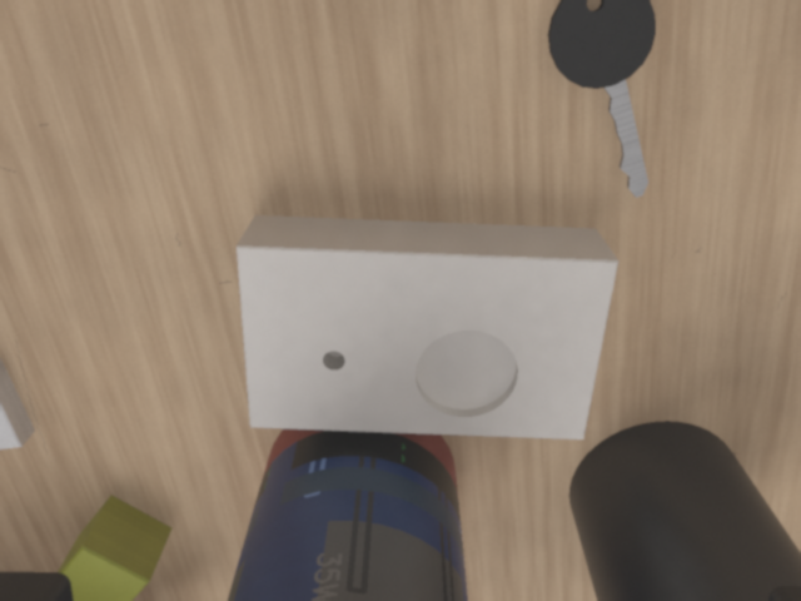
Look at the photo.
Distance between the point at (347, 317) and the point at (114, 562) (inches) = 4.6
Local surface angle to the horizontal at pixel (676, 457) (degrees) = 89
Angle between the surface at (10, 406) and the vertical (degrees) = 1
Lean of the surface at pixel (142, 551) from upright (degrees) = 0
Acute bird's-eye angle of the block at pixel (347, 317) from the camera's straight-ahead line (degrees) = 89
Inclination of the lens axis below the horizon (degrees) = 64
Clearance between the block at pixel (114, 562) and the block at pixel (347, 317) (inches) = 2.8
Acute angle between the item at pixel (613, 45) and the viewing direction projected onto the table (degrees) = 13
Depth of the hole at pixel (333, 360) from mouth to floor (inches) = 0.3
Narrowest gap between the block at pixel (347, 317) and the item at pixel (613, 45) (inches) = 0.5
